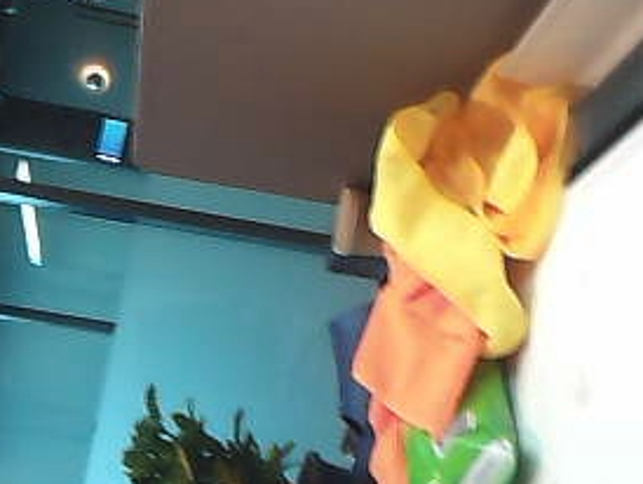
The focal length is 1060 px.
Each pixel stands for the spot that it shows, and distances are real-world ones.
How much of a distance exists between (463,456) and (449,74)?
31.9cm

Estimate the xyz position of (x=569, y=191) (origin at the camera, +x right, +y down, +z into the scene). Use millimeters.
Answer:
(182, -38, 796)

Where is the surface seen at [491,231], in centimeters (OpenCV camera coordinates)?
(13.3, -0.9, 84.6)

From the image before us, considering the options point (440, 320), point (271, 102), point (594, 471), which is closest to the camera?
point (594, 471)

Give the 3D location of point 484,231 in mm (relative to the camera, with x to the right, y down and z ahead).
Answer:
(128, -9, 845)

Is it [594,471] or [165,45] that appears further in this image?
[165,45]

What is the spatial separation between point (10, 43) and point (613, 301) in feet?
15.209

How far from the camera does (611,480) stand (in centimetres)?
65.3

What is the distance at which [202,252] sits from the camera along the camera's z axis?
3.595 metres

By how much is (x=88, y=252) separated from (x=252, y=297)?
31.37 inches

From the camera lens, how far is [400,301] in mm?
907

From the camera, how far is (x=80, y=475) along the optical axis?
3.732m

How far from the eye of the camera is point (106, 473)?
3.438 meters

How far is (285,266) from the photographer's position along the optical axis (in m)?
3.580

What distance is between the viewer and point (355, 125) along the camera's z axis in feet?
3.341

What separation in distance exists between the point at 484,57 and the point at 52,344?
3.267m

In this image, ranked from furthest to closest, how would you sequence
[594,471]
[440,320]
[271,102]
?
1. [271,102]
2. [440,320]
3. [594,471]

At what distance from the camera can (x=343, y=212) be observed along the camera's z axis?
1167mm

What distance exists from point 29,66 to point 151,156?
13.028 feet

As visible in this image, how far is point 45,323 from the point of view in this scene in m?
3.927

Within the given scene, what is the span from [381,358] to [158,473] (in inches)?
9.80

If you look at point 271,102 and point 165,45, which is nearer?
point 165,45
